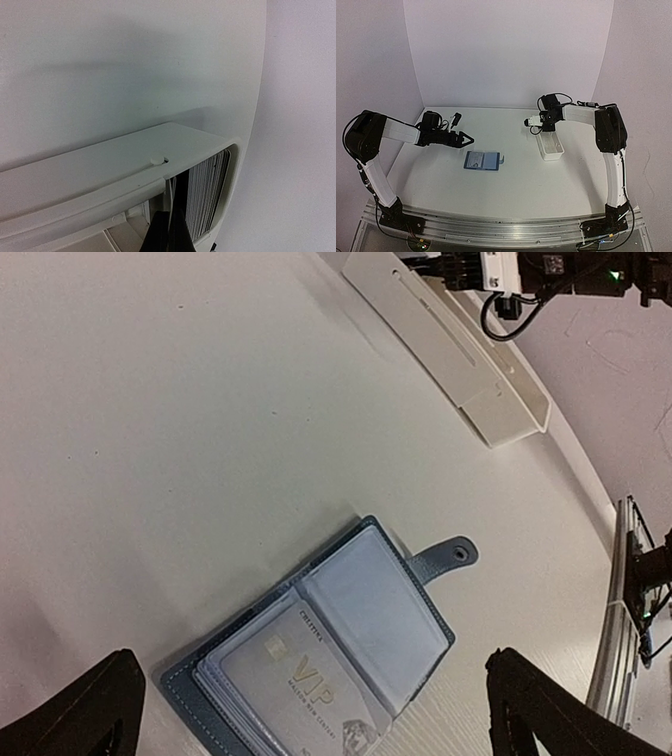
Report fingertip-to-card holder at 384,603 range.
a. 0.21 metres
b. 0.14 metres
b
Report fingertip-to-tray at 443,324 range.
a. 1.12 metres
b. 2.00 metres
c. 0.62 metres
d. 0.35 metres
d
